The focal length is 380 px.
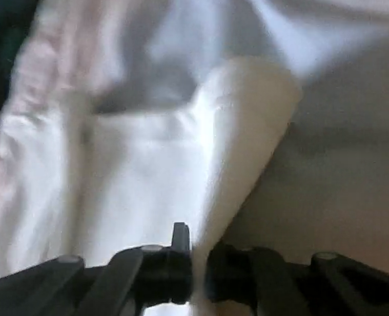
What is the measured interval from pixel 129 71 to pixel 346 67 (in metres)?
0.191

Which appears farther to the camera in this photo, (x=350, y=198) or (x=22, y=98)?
(x=22, y=98)

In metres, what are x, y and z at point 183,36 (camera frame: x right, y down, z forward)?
(-0.008, -0.085, 0.260)

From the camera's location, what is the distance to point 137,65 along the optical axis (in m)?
0.296

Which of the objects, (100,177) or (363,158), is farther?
(100,177)

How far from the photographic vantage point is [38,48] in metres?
0.508

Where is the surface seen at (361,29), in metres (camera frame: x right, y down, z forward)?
(0.075, -0.057, 0.153)

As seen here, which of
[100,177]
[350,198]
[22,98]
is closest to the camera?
[350,198]

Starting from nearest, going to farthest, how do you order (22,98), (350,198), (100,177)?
(350,198) < (100,177) < (22,98)

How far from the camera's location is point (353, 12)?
0.520 ft

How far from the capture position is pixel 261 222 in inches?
6.45

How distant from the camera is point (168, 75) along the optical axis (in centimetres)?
26.0

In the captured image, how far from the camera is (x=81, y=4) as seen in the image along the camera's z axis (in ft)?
1.397

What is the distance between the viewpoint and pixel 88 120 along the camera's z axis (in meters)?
0.297

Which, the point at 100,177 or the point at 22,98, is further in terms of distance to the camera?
the point at 22,98

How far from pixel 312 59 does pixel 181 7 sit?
0.138m

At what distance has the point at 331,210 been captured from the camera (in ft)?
0.473

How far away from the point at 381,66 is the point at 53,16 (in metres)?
0.483

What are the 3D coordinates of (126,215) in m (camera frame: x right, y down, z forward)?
(-0.043, 0.036, 0.237)

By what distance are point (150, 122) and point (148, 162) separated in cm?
2.5

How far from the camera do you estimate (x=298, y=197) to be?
0.512 feet

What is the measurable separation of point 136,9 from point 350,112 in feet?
0.765
